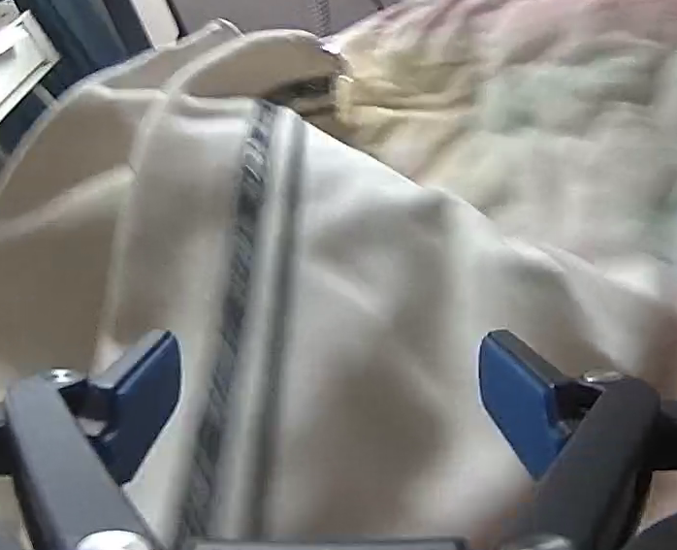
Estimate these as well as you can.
Is point (598, 59) farther from the camera than point (572, 225)? Write 1 for yes and 0 for no.
Answer:
1
I want the one farther from the camera, point (473, 148) or point (4, 17). Tell me briefly.
Answer:
Point (4, 17) is further away.
need distance point (598, 59) to point (503, 190)
No need to be exact. Tell me briefly.
Answer:
About 111 millimeters, straight-line.
Give the depth of point (503, 190) relative to the camera. No need to be exact. Tell me briefly.
Answer:
388 millimeters.
Please report the distance between the lens and point (453, 153). No need to be exact. Tell me briefly.
Answer:
434 millimeters from the camera.
